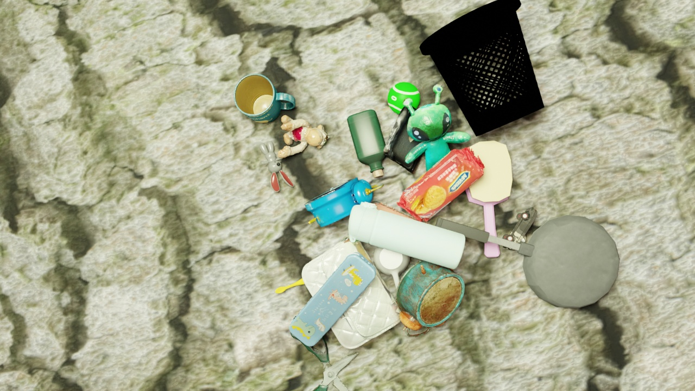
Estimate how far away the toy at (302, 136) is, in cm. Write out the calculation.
Edges: (283, 136), (328, 136)
Real size across the view ≈ 9.2 cm
Size in the image = 328 - 283 = 45 px
Focal length ≈ 500 px
Depth = focal length · real size / size in the image = 500 · 9.2 / 45 = 102.2 cm
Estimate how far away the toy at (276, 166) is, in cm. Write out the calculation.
Edges: (269, 141), (291, 187)
Real size across the view ≈ 10.6 cm
Size in the image = √((291 - 269)² + (187 - 141)²) = 51 px
Depth = focal length · real size / size in the image = 500 · 10.6 / 51 = 103.9 cm
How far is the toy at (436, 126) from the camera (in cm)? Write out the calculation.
Edges: (407, 98), (442, 158)
Real size across the view ≈ 13.4 cm
Size in the image = √((442 - 407)² + (158 - 98)²) = 69 px
Depth = focal length · real size / size in the image = 500 · 13.4 / 69 = 97.1 cm
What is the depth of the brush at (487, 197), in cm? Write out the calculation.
Edges: (496, 141), (484, 255)
Real size across the view ≈ 22.4 cm
Size in the image = √((496 - 484)² + (255 - 141)²) = 115 px
Depth = focal length · real size / size in the image = 500 · 22.4 / 115 = 97.4 cm
